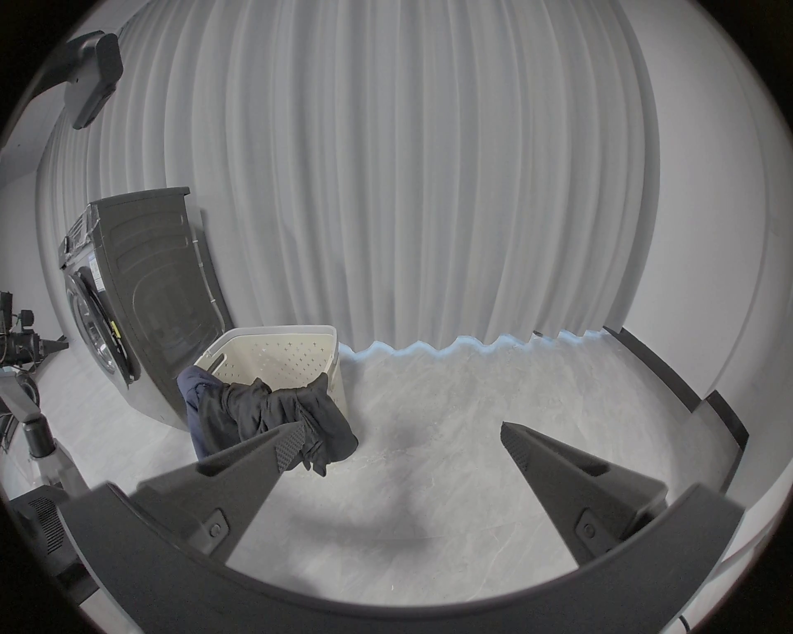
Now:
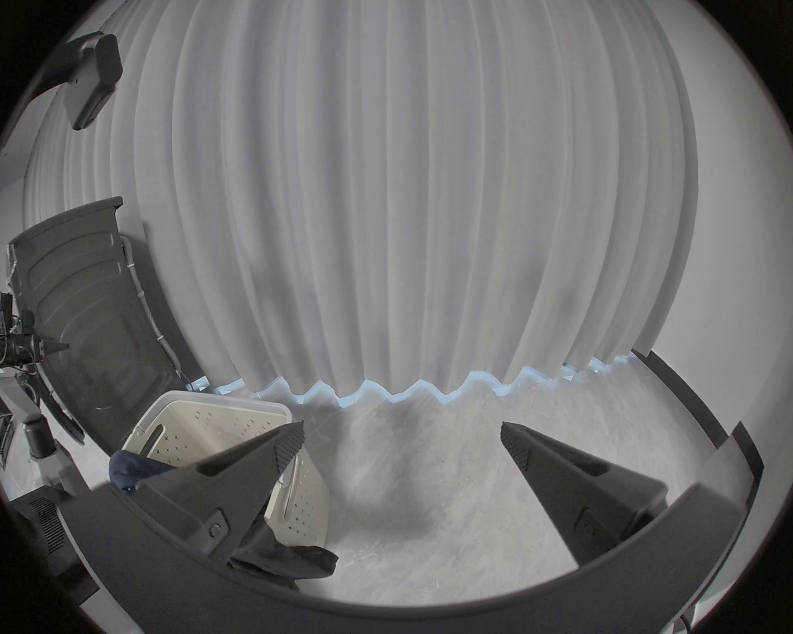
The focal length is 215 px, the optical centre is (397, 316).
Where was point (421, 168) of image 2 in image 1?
[417, 182]
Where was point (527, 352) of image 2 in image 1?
[502, 319]
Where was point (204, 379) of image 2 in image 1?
hidden
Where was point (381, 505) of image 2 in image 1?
[388, 423]
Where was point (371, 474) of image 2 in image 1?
[380, 403]
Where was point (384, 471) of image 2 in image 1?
[391, 400]
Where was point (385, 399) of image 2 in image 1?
[391, 354]
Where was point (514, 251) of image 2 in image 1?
[484, 239]
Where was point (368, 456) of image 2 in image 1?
[378, 391]
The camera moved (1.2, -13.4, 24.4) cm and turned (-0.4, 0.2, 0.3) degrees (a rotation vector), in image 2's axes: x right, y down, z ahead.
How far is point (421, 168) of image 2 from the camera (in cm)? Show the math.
In image 1: (417, 182)
Lens distortion: too large to triangulate
Depth ≈ 43.9 cm
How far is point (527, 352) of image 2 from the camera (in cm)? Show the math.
In image 1: (502, 319)
Lens distortion: too large to triangulate
Depth ≈ 71.4 cm
